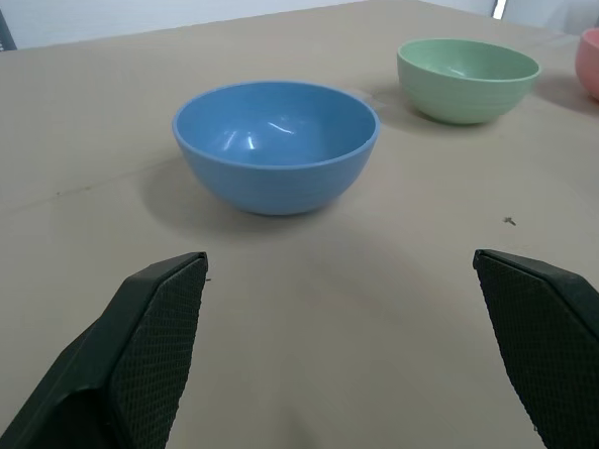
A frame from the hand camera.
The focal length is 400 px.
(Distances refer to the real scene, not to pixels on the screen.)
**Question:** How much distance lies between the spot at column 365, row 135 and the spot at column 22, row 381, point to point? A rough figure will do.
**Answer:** ~9 in

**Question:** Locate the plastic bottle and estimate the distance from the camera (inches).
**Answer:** can't see any plastic bottle

